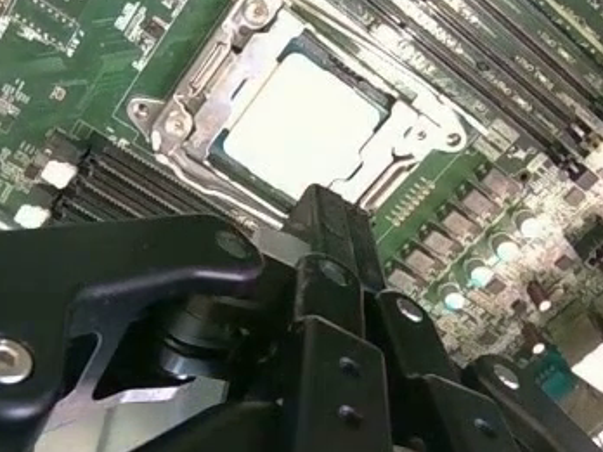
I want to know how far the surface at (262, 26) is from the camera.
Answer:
Roughly 222 millimeters from the viewpoint.
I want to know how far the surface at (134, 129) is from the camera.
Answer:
Roughly 243 millimeters from the viewpoint.
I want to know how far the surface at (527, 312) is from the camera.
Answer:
Roughly 290 millimeters from the viewpoint.
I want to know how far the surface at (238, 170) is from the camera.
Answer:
Roughly 246 millimeters from the viewpoint.
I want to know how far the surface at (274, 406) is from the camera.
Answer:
Roughly 87 millimeters from the viewpoint.
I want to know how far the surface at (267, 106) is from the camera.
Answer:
Roughly 232 millimeters from the viewpoint.
